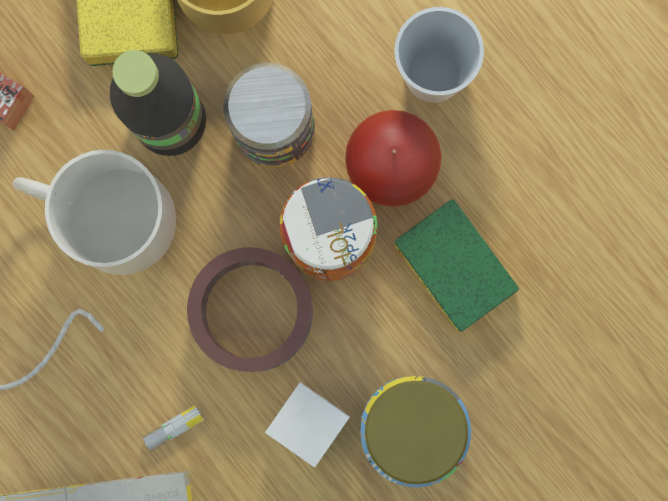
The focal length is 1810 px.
Depth estimate for the cup at [438, 53], please. Report lengths in m. Tell me briefly. 1.48 m, roughly.
From the camera, how far is the cube at [307, 424]? Report lengths in m. Tell me briefly. Maybe 1.41 m.
Could you estimate how far the battery at [173, 427] is from the camera? Report lengths in m. Tell me briefly. Around 1.45 m.
How much distance separates the camera from point [436, 143]? Report lengths in m. Tell me briefly. The depth is 1.42 m.
What distance is point [141, 29] from the camera at? Report lengths in m. Tell me briefly. 1.44 m.
Would you say point [331, 45] lies more than 3 m from where the camera is? True or false? False
Can you measure the battery at [173, 427] to the cup at [438, 53]? Report lengths in m. Tell me briefly. That's roughly 0.37 m.
